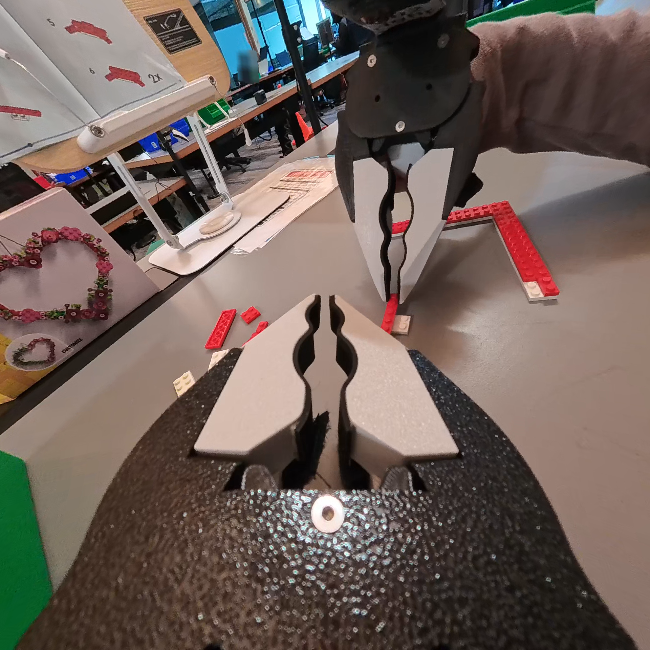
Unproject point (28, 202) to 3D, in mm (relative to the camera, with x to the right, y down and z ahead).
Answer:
(-302, -124, 277)

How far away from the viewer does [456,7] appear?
0.155 metres

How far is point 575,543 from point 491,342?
0.336 feet

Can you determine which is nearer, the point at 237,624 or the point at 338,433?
the point at 237,624

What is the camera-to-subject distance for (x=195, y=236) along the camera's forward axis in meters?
0.452

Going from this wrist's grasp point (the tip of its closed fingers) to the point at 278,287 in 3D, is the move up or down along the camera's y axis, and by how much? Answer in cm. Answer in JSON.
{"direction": "up", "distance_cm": 2.5}

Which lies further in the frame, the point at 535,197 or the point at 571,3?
the point at 571,3

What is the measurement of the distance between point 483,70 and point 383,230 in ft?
0.386

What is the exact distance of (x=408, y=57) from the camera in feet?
0.522

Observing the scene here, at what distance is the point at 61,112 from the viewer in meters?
0.273

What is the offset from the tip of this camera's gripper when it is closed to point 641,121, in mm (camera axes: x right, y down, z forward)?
(210, -120, 29)

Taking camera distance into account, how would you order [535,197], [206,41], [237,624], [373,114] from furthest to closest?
[206,41] > [535,197] > [373,114] > [237,624]

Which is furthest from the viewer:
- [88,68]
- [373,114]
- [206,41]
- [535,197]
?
[206,41]

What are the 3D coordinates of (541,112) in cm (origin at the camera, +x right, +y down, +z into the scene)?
(15.3, -15.1, 19.3)

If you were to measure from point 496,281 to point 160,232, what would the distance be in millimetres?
437

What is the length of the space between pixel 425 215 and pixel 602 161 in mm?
241

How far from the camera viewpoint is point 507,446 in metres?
0.065

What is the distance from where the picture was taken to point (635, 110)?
179 millimetres

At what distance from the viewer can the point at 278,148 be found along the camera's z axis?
13.333 ft

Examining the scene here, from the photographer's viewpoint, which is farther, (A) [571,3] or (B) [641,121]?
(A) [571,3]

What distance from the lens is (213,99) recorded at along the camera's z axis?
0.392 meters

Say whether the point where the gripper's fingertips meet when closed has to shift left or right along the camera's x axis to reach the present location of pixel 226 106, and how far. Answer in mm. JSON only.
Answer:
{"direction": "left", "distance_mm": 642}

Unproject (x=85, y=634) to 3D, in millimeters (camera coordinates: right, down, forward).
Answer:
(-33, 42, 37)

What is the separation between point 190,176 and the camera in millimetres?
4455

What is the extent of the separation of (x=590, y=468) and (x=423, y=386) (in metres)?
0.109

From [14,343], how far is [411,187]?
0.410 m

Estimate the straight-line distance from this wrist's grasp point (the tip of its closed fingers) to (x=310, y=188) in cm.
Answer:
37.3
